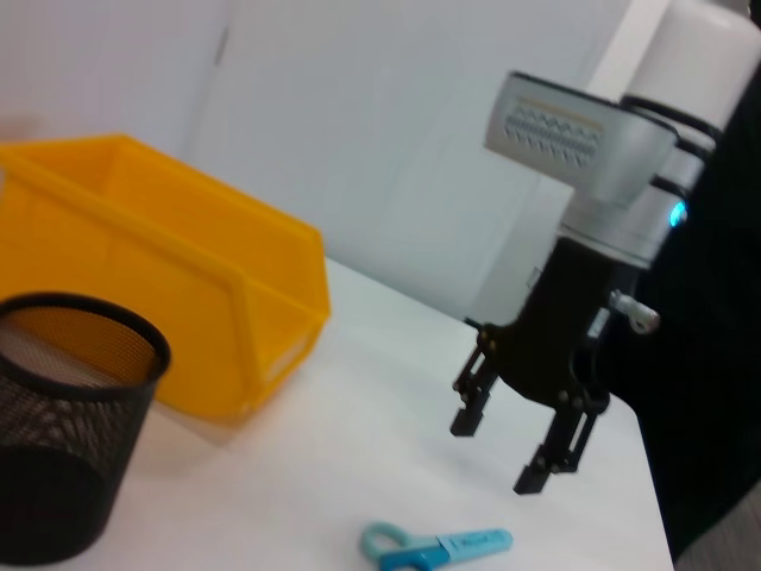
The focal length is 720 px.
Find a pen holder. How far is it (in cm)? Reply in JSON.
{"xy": [83, 362], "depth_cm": 38.0}
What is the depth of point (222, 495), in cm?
43.3
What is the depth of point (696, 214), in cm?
92.3
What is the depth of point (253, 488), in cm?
44.9
